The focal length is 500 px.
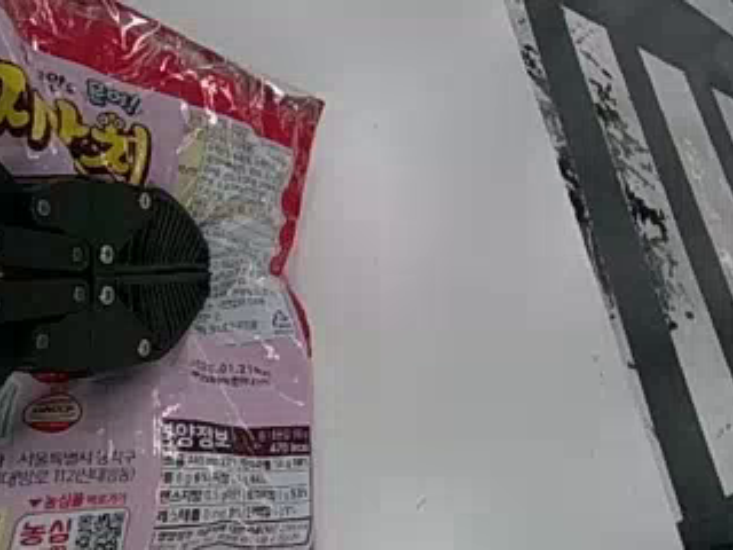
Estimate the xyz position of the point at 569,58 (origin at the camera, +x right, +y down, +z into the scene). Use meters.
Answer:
(0.894, -0.957, 2.192)

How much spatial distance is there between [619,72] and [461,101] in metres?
2.535

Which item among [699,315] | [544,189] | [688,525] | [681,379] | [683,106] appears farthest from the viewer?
[683,106]

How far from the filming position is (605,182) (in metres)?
2.012

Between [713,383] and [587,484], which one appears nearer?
[587,484]

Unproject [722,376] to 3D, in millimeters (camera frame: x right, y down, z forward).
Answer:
(1445, 415, 2024)

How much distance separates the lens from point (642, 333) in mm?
1801

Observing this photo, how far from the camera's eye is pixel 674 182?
236.9 centimetres

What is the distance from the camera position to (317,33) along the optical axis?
31.4 centimetres

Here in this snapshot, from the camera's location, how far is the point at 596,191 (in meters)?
1.951

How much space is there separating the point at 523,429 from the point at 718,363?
2.216m

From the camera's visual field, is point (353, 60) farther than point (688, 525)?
No

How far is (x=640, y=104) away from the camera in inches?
96.72

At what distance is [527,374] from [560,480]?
2.50 inches

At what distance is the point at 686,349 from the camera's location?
193.7cm

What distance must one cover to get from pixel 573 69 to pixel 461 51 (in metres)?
2.103

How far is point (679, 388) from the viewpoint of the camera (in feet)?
5.983

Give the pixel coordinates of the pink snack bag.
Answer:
(241, 173)
